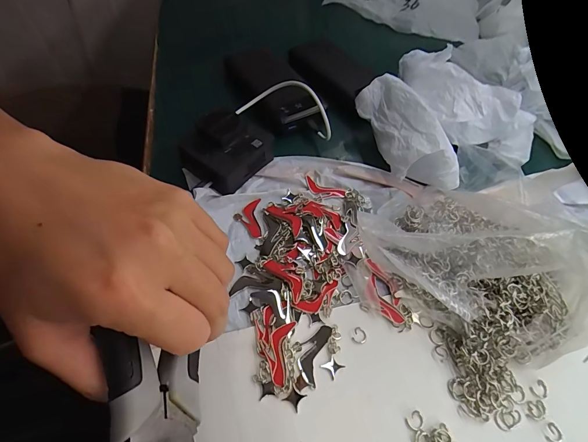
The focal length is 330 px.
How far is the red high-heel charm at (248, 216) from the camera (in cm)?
32.6
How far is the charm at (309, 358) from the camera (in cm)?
25.5
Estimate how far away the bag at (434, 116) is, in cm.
37.7
